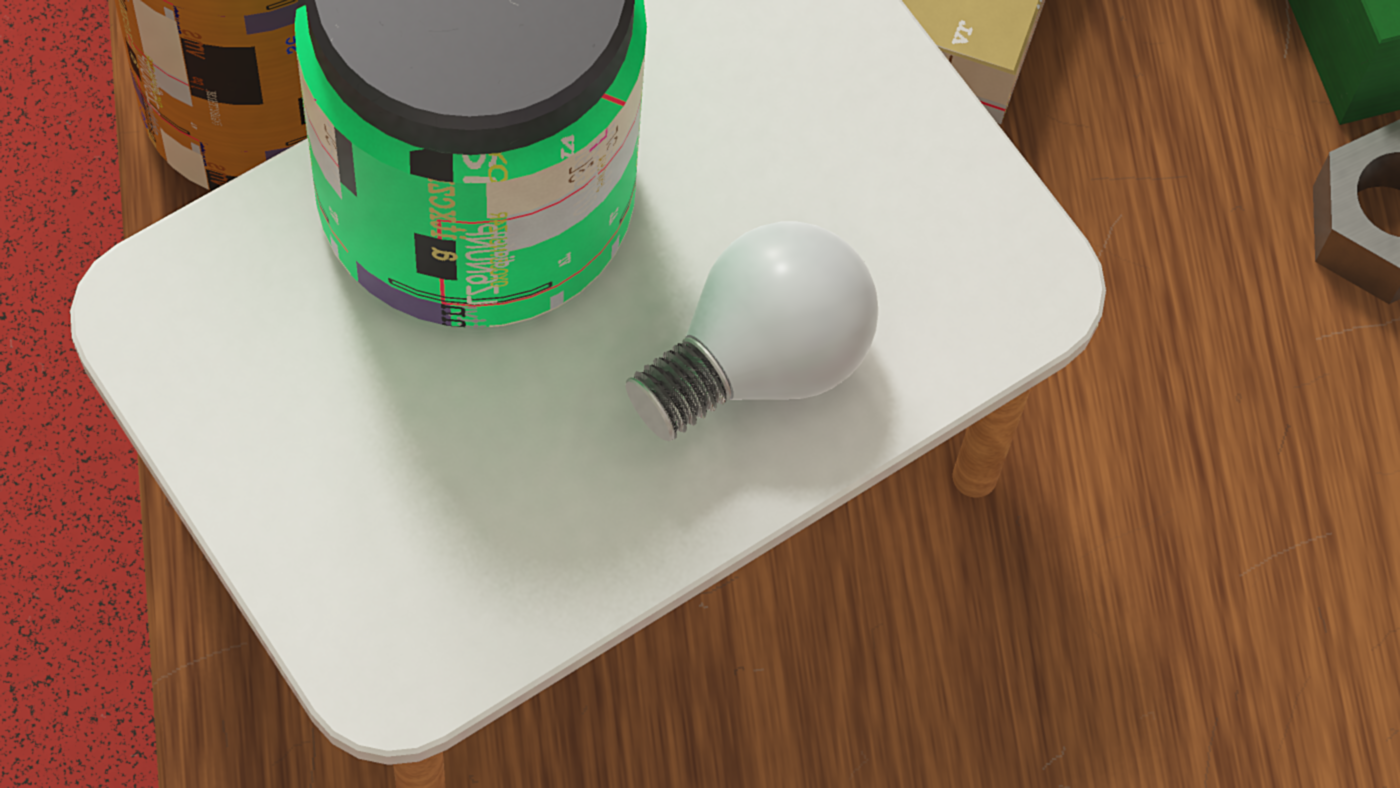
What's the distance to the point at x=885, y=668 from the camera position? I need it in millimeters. 831 mm
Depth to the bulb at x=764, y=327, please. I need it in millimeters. 712 mm
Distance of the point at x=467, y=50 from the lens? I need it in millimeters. 662 mm
